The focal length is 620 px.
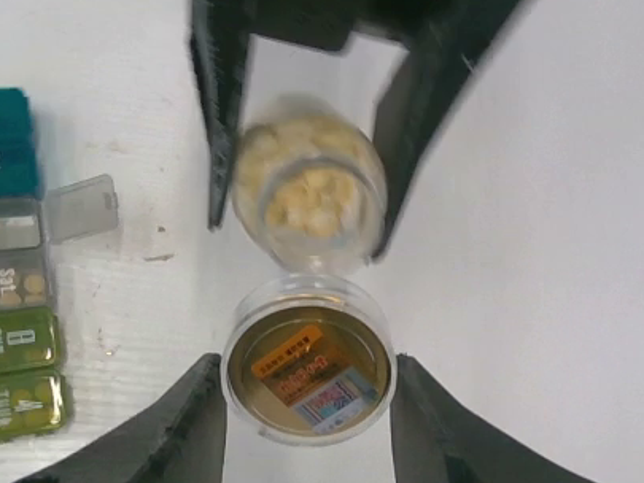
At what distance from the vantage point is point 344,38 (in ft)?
0.768

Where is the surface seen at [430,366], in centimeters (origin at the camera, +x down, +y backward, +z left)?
(7.4, -36.3, -6.4)

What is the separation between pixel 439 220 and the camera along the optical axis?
39.5 cm

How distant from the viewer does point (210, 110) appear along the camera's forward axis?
19.5cm

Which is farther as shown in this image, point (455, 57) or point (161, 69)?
point (161, 69)

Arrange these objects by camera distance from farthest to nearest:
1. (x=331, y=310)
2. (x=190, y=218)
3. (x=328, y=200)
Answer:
(x=190, y=218) > (x=328, y=200) > (x=331, y=310)

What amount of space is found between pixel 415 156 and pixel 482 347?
20.6 cm

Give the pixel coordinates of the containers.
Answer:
(10, 343)

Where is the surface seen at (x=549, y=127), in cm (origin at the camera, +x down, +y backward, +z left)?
(-7.9, -44.6, -16.0)

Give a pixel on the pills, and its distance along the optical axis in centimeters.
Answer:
[301, 197], 17.4 centimeters

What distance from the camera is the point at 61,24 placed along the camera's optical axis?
36.1 cm

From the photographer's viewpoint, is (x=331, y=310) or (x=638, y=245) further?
(x=638, y=245)

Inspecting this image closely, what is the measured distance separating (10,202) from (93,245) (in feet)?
0.148

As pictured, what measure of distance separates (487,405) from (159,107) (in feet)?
0.856

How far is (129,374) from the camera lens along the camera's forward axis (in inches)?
12.29

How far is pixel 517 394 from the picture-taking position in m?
0.373

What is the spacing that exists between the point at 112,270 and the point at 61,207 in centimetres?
4.3

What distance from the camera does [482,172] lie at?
41.6 centimetres

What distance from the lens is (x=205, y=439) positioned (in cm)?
11.1
